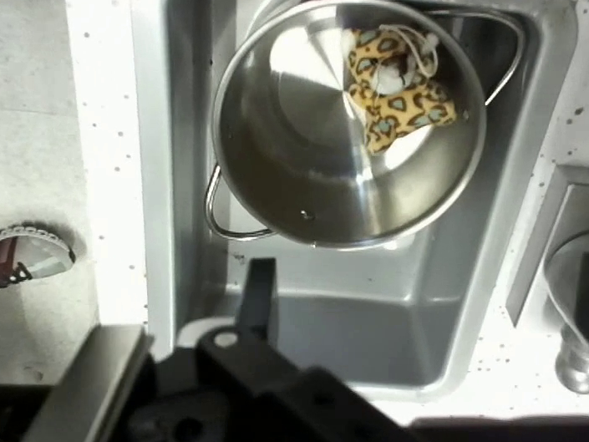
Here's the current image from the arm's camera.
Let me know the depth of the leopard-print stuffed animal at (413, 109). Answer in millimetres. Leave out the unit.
282
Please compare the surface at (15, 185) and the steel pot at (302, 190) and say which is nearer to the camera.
steel pot at (302, 190)
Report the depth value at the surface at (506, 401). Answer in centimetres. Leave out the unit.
37.5
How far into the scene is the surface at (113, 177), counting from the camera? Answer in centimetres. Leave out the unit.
28.2
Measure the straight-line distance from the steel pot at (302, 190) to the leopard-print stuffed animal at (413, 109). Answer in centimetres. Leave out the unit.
6.9
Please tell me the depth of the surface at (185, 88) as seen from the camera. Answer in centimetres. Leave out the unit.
26.7
